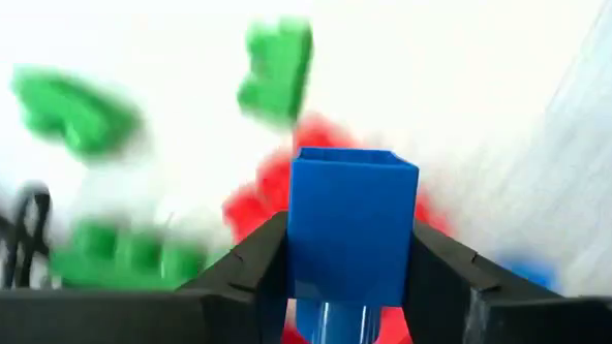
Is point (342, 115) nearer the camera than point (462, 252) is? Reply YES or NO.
NO
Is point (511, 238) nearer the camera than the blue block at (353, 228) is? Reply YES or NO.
NO
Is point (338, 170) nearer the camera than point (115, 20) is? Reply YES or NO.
YES
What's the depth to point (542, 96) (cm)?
approx. 24 cm
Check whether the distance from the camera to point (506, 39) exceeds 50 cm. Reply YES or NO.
NO
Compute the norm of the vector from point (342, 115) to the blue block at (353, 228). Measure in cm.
approx. 17 cm
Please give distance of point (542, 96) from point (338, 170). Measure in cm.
approx. 23 cm
